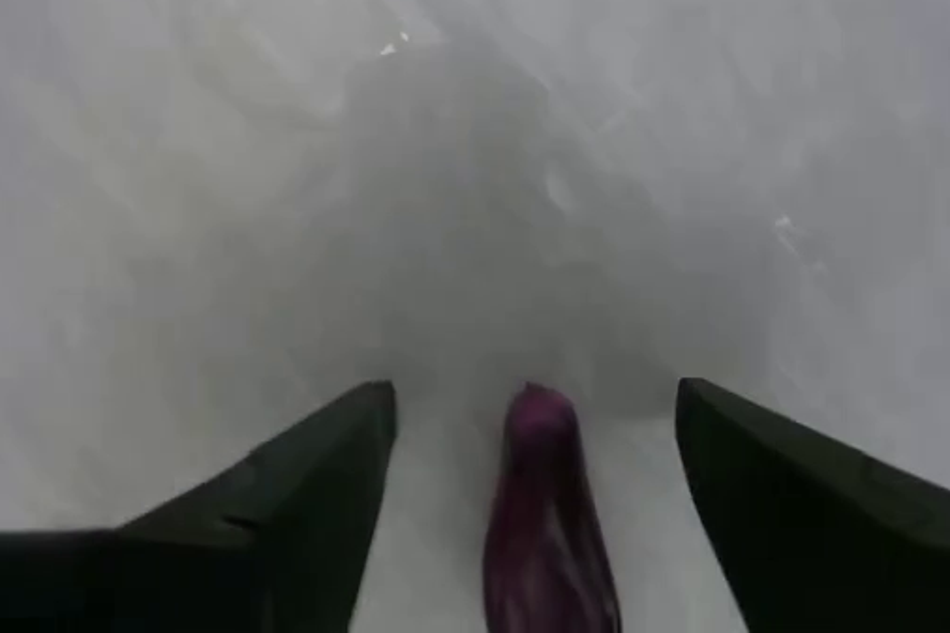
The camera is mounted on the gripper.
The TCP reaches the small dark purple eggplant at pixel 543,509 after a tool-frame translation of 0.1 cm to the right, 1.5 cm down and 1.1 cm back.
